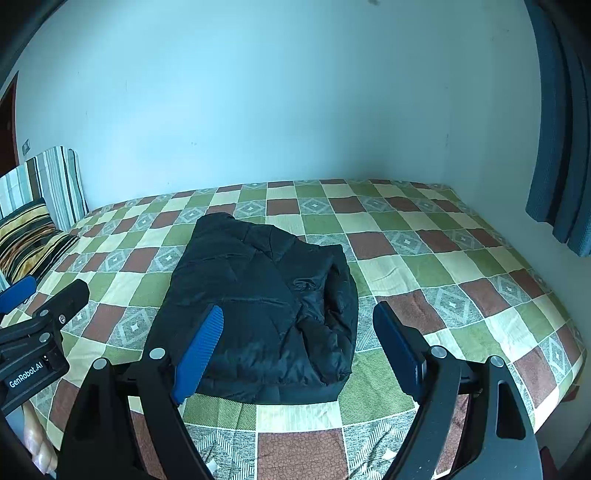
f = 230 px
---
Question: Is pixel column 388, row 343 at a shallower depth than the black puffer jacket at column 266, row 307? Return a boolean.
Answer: True

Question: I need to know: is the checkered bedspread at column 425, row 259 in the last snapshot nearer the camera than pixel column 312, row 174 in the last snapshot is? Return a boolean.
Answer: True

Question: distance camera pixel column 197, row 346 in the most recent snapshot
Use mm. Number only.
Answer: 82

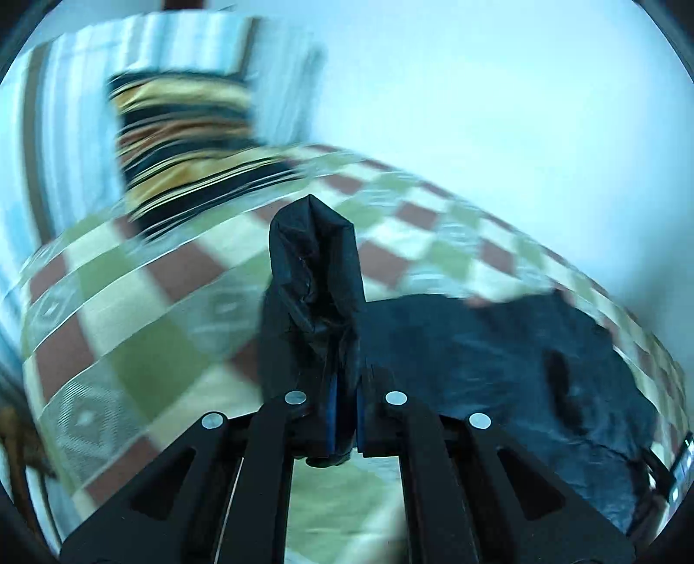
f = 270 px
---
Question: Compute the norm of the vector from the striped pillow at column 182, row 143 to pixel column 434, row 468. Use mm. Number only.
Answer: 603

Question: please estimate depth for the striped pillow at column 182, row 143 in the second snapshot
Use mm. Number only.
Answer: 413

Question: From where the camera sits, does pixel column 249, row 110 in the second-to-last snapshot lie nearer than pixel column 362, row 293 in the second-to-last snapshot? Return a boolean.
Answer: False

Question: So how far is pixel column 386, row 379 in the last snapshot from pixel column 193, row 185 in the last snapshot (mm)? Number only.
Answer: 508

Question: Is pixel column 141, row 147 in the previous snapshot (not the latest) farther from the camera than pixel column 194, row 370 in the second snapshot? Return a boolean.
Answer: True

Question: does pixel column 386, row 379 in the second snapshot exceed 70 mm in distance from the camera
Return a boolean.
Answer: True

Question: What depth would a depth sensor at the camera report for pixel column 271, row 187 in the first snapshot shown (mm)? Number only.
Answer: 776

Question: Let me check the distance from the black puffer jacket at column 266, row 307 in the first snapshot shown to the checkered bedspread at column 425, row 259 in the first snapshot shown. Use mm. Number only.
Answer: 368

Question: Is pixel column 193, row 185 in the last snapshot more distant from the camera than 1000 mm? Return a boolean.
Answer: False

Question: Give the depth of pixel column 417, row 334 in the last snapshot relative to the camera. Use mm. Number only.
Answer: 301

